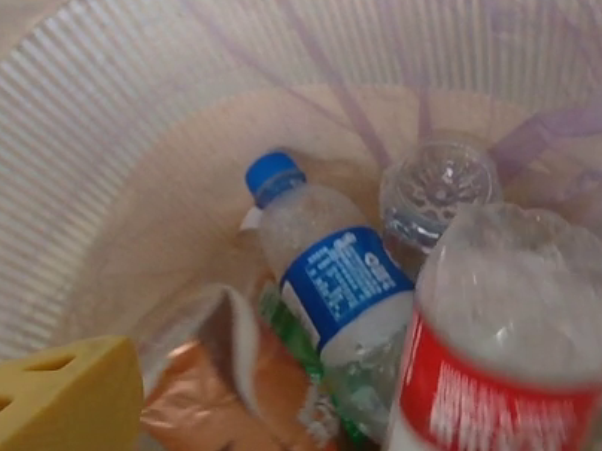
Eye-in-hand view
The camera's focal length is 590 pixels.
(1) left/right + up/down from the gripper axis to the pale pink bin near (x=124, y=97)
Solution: Aligning the claw with the pale pink bin near (x=124, y=97) in the end effector's frame takes 4.7 inches left and 1.0 inches down.
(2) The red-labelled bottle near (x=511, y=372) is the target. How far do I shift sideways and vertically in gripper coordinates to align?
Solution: The gripper should go 1.4 inches right and 1.9 inches down.
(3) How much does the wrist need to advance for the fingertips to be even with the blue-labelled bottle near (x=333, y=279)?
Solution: That'd be 5.7 inches.
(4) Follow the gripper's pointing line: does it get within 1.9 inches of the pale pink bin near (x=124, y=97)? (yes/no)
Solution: No
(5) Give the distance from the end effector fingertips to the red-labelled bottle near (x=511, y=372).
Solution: 2.9 inches in a straight line.
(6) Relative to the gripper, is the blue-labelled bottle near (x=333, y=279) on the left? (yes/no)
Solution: Yes
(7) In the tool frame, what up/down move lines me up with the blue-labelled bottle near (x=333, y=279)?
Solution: The gripper should go 4.0 inches down.
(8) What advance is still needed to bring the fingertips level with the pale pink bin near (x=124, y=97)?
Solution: The pale pink bin near (x=124, y=97): 7.2 inches.
